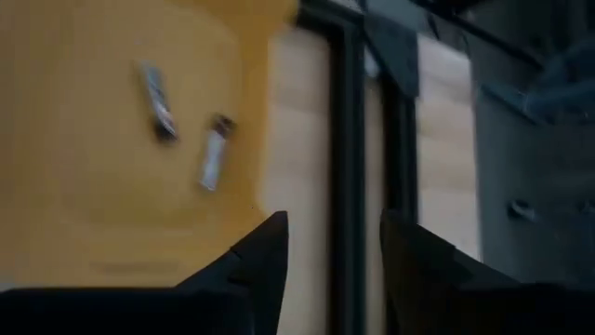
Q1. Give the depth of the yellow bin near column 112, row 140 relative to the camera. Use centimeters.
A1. Maybe 15.6 centimeters.

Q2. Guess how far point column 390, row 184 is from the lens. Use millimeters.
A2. 232 millimeters from the camera.

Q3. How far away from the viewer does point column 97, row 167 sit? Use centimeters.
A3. I'd estimate 15.1 centimeters.

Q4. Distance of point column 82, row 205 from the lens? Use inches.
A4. Around 5.8 inches.

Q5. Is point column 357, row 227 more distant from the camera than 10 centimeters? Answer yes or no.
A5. Yes

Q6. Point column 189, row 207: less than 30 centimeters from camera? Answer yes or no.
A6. Yes

